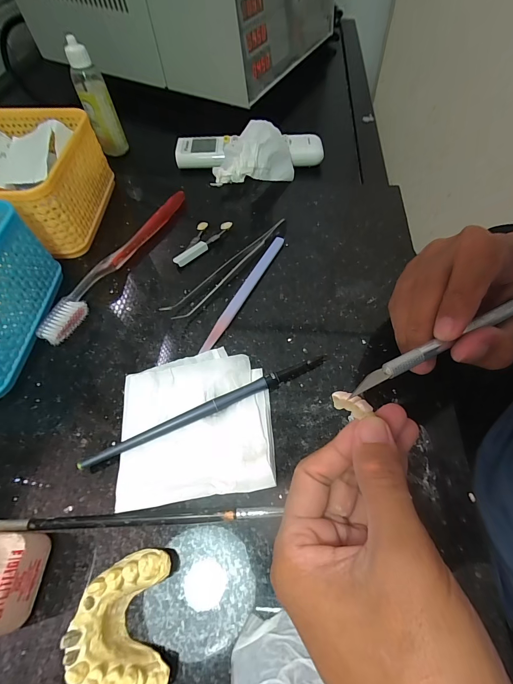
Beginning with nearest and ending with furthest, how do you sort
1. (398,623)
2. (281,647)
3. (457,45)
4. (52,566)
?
(398,623)
(281,647)
(52,566)
(457,45)

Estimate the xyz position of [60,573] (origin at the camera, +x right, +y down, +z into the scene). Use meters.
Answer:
(-0.101, 0.122, 0.170)

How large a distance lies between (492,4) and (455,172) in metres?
0.454

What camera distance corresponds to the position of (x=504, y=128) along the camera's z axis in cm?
99.8

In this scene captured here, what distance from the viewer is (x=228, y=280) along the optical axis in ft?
0.879

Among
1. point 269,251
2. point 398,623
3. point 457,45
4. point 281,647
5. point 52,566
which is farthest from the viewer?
point 457,45

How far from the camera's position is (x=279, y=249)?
0.939ft

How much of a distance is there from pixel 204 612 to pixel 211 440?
84mm

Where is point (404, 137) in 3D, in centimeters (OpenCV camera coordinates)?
(53.4, -72.6, 108.7)

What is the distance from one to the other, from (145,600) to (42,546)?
61 millimetres

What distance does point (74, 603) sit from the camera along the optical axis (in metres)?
0.162

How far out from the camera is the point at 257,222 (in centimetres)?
31.0

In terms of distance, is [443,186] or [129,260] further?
[443,186]

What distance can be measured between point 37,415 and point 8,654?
0.120 m

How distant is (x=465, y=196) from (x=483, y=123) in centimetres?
22.1

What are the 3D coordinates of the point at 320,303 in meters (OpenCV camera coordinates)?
(0.054, -0.031, 0.253)

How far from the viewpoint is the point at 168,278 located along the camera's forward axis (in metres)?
0.277

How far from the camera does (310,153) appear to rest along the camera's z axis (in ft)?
1.247

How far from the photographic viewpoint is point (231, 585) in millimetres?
160

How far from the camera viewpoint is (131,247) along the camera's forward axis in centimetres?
28.6

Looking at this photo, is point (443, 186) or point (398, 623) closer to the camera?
point (398, 623)

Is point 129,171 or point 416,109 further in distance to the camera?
point 416,109

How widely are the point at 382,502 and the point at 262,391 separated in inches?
4.36
